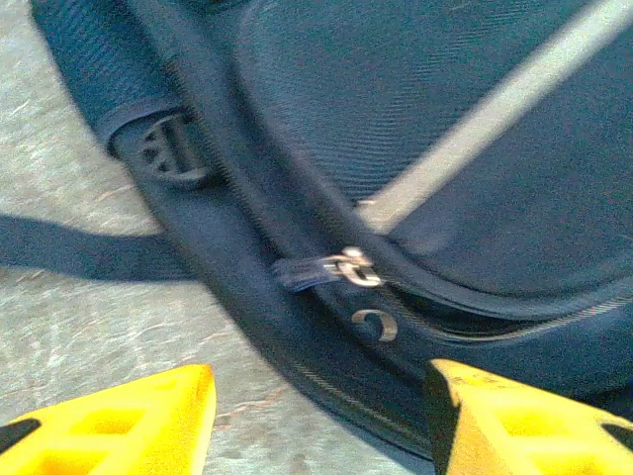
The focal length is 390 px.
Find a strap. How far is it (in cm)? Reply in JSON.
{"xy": [32, 242], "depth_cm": 18.8}
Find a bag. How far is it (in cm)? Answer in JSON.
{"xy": [392, 180], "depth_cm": 12.2}
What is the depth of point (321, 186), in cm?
12.1
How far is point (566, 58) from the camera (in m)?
0.132
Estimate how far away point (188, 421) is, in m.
0.080
